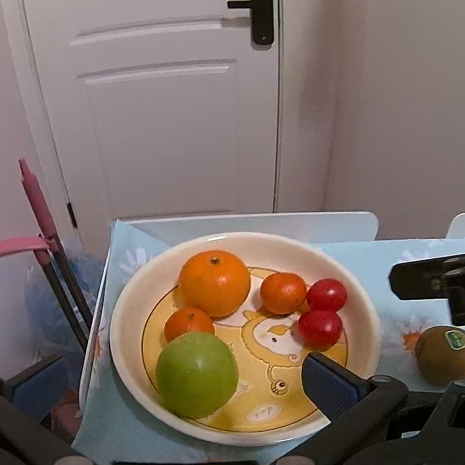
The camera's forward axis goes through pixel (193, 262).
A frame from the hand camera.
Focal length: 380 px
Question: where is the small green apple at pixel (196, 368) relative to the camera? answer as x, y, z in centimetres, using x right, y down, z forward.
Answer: (0.6, 5.7, 21.8)

